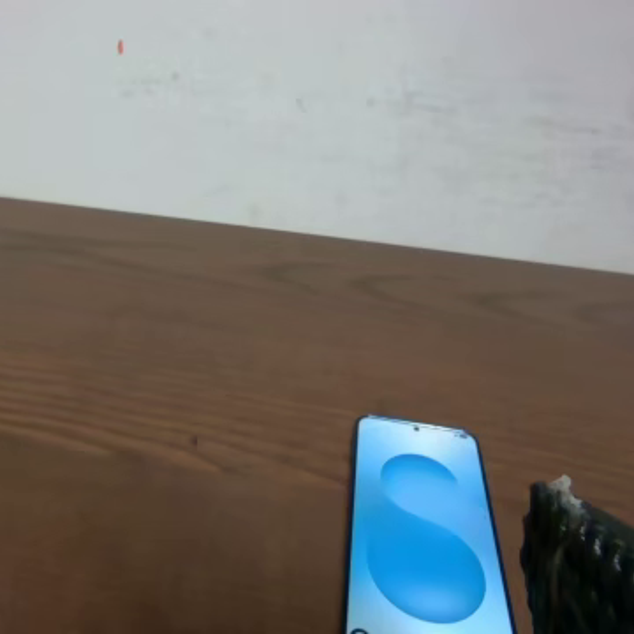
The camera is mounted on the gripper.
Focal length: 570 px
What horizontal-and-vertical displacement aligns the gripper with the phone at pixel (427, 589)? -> The alignment correction needed for the phone in the gripper frame is 0.08 meters right and 0.15 meters down.
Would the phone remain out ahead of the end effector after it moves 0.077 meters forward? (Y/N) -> Y
